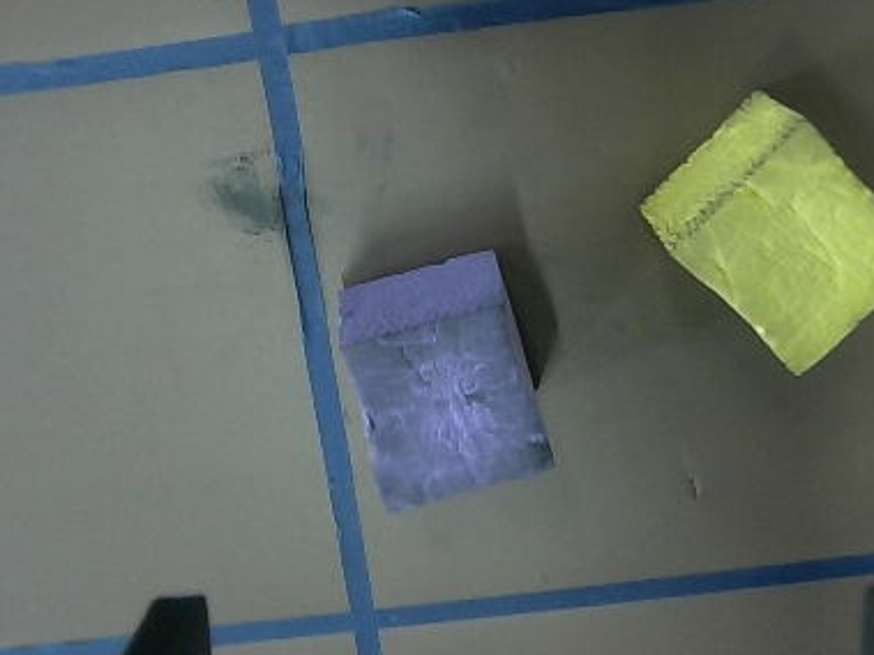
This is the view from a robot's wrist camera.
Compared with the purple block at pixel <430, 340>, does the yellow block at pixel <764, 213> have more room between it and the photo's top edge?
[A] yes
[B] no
B
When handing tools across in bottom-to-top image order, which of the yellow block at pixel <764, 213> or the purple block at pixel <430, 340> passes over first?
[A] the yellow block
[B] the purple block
B
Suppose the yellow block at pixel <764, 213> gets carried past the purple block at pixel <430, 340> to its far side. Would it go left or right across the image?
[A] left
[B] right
A
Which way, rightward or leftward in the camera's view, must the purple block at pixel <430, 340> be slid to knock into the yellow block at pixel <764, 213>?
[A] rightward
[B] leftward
A
